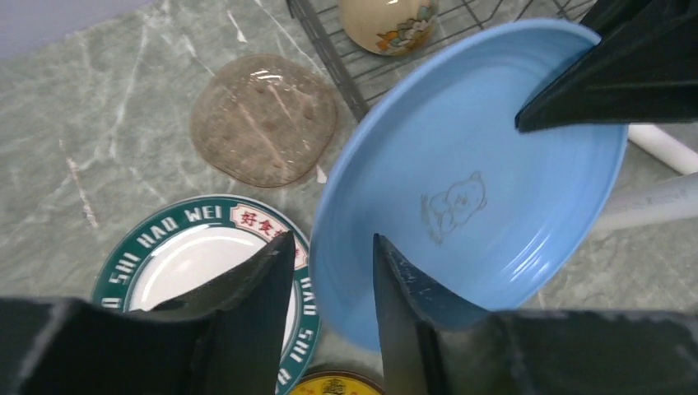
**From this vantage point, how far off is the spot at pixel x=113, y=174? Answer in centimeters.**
36.5 centimeters

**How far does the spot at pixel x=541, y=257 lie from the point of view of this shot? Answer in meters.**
0.237 meters

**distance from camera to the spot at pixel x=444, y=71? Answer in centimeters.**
14.4 centimeters

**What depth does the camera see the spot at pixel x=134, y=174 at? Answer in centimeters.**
36.6 centimeters

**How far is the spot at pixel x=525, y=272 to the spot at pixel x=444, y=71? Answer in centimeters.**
16.2 centimeters

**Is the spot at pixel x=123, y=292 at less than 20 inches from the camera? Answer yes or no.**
Yes

